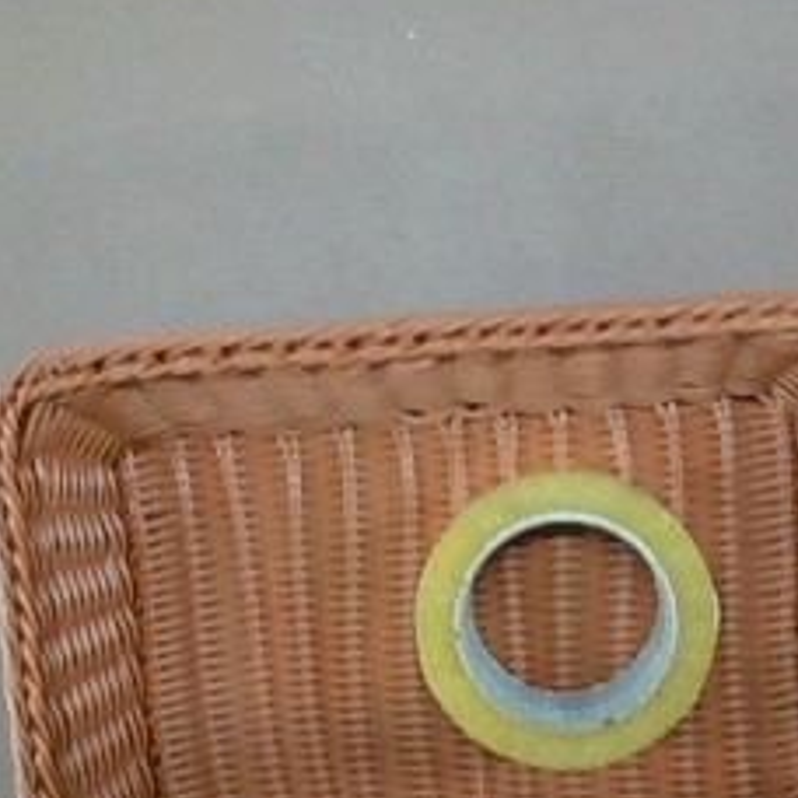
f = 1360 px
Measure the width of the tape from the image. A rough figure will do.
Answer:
11 centimetres.
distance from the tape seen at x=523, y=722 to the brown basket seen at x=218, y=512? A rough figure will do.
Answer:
15 centimetres.
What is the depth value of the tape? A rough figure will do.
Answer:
50 centimetres.
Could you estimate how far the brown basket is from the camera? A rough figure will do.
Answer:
55 centimetres.
